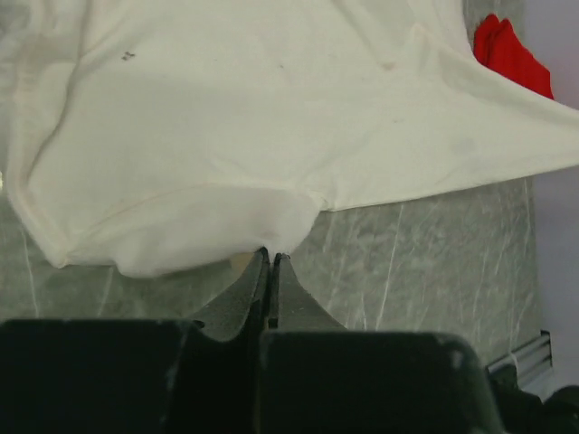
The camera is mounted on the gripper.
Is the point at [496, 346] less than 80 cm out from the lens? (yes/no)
Yes
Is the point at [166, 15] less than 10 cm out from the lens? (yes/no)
No
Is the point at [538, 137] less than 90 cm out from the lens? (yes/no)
Yes
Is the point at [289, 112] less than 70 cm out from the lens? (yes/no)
Yes
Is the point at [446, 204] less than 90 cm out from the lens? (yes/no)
Yes
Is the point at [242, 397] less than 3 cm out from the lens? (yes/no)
No
